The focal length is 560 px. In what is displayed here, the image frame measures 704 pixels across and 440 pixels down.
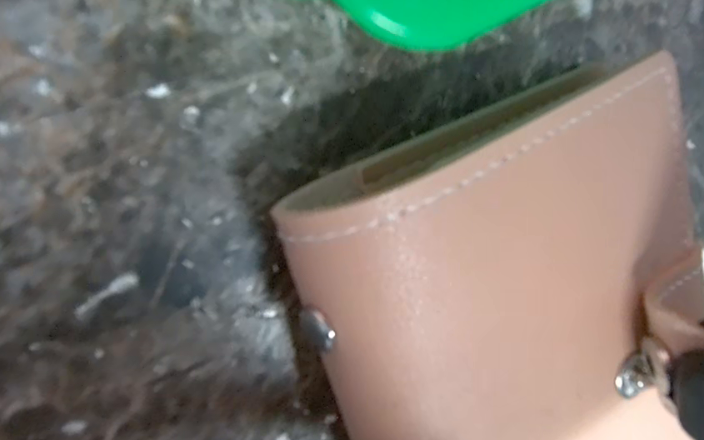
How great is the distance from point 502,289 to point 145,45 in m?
0.06

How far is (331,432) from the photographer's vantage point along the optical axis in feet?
0.31

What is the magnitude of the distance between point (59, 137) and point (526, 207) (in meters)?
0.06

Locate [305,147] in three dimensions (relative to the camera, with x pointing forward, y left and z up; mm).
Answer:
(86, 6, 10)

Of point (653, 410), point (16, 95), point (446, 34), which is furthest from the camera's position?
point (653, 410)

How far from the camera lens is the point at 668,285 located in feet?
0.33

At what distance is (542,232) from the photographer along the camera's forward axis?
0.278 feet

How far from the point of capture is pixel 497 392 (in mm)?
85

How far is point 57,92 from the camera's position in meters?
0.07

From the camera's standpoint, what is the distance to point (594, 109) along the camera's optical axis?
0.09 meters

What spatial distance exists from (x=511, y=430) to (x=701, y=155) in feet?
0.28

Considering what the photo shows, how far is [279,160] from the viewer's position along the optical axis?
0.09 m

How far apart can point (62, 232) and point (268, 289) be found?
0.089ft

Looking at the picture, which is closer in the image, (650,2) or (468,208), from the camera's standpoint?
(468,208)

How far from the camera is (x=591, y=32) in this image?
0.351 feet

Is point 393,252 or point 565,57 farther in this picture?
point 565,57

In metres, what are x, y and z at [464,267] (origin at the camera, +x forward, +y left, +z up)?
(0.079, -0.016, -0.006)
